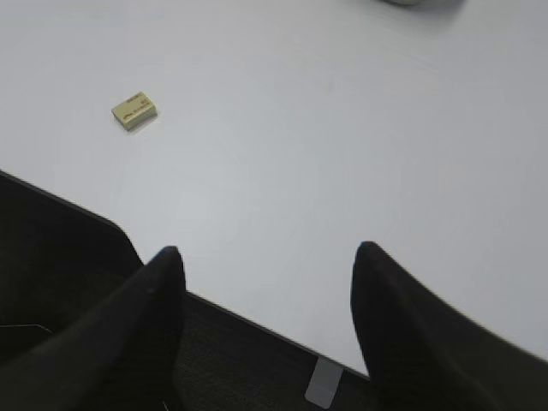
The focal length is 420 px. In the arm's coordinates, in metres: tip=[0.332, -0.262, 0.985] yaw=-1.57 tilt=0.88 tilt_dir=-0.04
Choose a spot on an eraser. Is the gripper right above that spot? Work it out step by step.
Eraser: pixel (138, 109)
Going straight down, the gripper lands at: (243, 382)
Offset right in the picture ~ -0.101 m
Offset up in the picture ~ 0.196 m
Picture right, in the arm's axes = (cos(yaw), sin(yaw)) = (cos(-1.57), sin(-1.57)) = (0.001, -1.000)
Picture up, in the arm's axes = (-sin(yaw), cos(yaw)) = (1.000, 0.001)
Move = offset right * picture right + offset up * picture up = -0.101 * (0.001, -1.000) + 0.196 * (1.000, 0.001) = (0.196, 0.101) m
Target = tip + move = (0.332, -0.262) + (0.196, 0.101) = (0.528, -0.161) m
Distance to move = sqrt(0.196**2 + 0.101**2) = 0.220 m
Lined up (within 0.02 m)? 0.220 >= 0.02, so no
